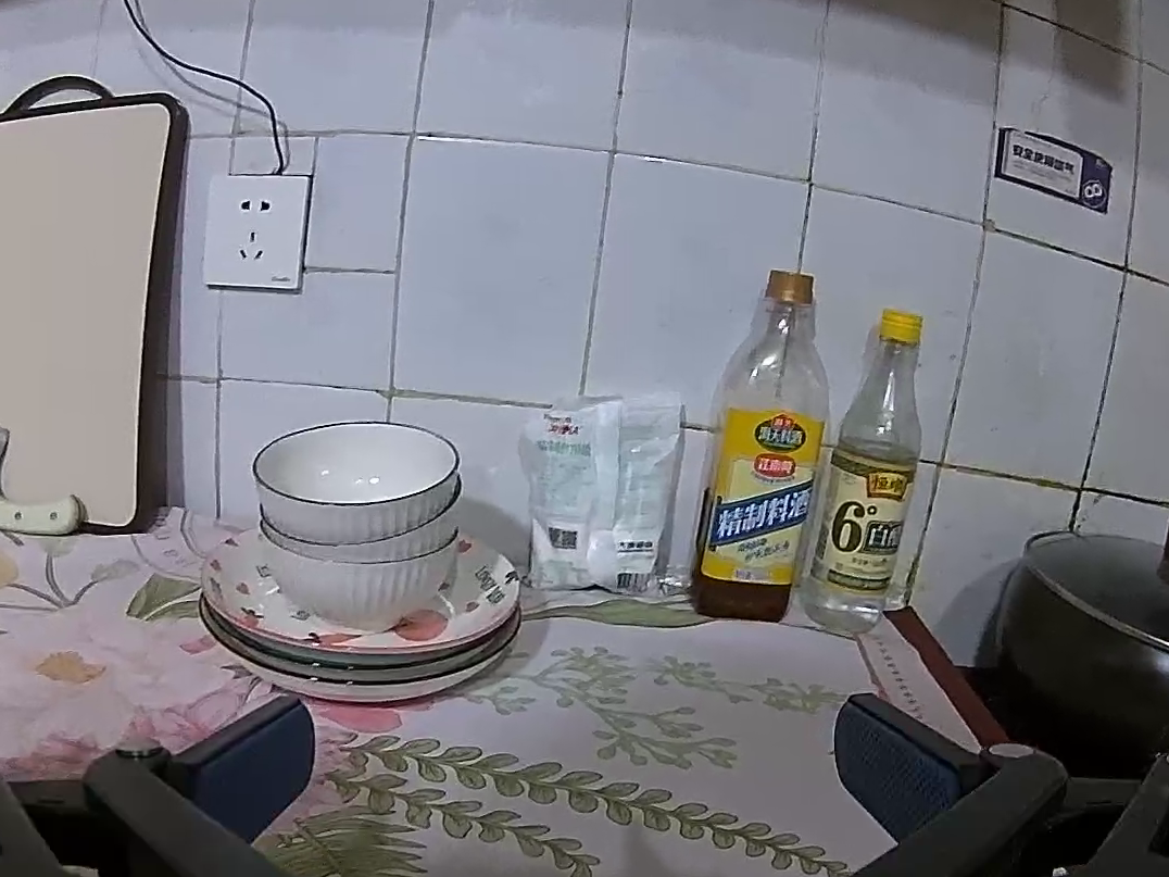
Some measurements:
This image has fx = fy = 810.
As the camera sees it, getting the white packet at pixel column 569, row 447 to the small white bowl at pixel column 376, row 466 takes a move of 12.0 cm left, 2.1 cm down and 11.0 cm back.
direction to move the cutting board at pixel column 55, row 201 to reach the white packet at pixel column 569, row 447, left or right: right
Measured against the cutting board at pixel column 55, row 201, the smaller bowl at pixel column 424, row 539 falls to the right in the image.
For the white packet at pixel column 569, row 447 versus the cutting board at pixel column 55, row 201 in the camera frame, the vertical direction is down.
Looking at the image, the cutting board at pixel column 55, row 201 is positioned relative to the smaller bowl at pixel column 424, row 539 in this vertical direction: up.
